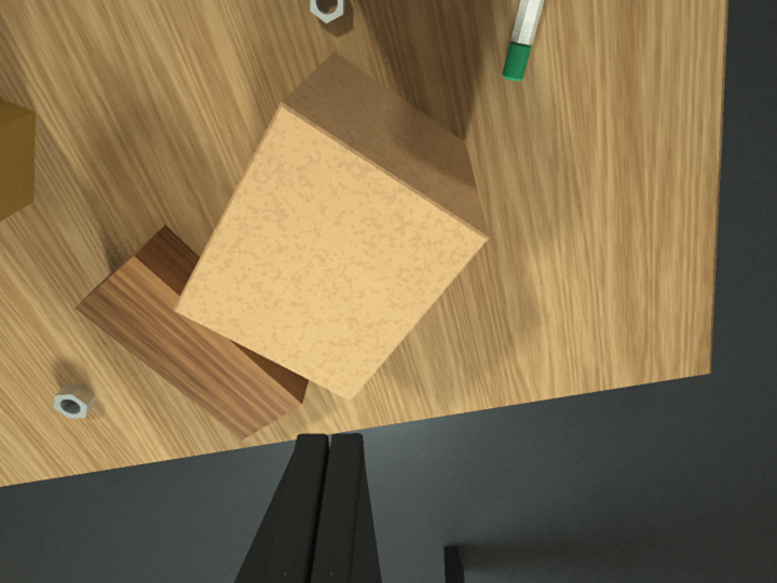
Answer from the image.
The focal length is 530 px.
Is the tool tip left of the nut near (x=75, y=401)? (Y/N)
N.
Is the tool tip left of the nut near (x=325, y=15)? (Y/N)
N.
Is the tool tip left of the block near (x=186, y=343)? (Y/N)
N.
Is the tool tip left of the point at (x=709, y=56)? (Y/N)
Y.
Is the tool tip left of the point at (x=220, y=376)? (Y/N)
N.
Is the tool tip left of the point at (x=646, y=275)? (Y/N)
Y.
aligned with the box near (x=339, y=231) within 2 inches? (Y/N)
Y.
